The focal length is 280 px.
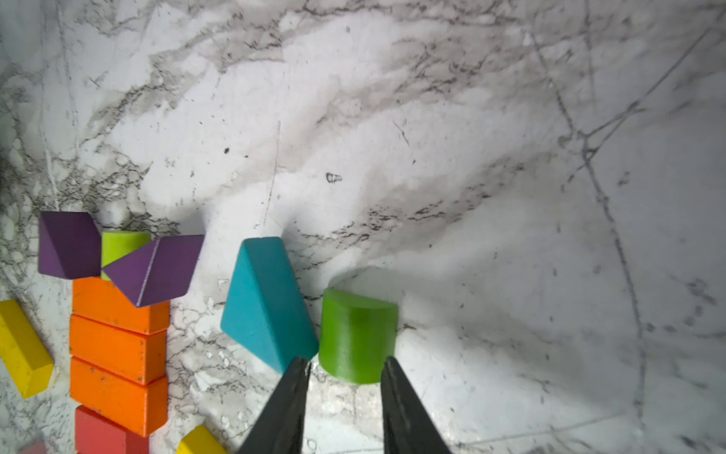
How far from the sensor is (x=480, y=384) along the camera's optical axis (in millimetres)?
115

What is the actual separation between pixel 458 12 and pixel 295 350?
0.496 feet

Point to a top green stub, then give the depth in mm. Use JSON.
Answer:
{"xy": [122, 245], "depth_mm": 175}

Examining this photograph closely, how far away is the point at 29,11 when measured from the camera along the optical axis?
245 mm

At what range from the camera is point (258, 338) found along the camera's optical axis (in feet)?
0.383

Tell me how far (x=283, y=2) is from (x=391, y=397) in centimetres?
17.8

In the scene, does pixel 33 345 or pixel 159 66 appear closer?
pixel 159 66

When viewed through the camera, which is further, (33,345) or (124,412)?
(33,345)

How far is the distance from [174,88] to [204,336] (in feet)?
0.499

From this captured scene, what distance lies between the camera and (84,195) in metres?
0.212

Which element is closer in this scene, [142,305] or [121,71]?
[142,305]

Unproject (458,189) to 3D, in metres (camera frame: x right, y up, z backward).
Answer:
(0.039, 0.014, -0.117)

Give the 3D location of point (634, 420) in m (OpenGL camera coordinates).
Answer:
(0.090, -0.060, -0.100)

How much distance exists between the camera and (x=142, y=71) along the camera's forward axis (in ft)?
0.608

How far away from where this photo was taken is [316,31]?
0.138 metres

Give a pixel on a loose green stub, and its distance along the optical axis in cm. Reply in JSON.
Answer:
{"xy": [356, 334], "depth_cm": 11.6}

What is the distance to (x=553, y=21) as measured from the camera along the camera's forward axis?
0.106m

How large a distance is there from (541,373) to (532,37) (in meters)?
0.118

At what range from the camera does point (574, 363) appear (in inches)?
4.14

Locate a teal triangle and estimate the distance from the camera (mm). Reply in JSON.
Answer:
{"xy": [265, 300], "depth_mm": 118}
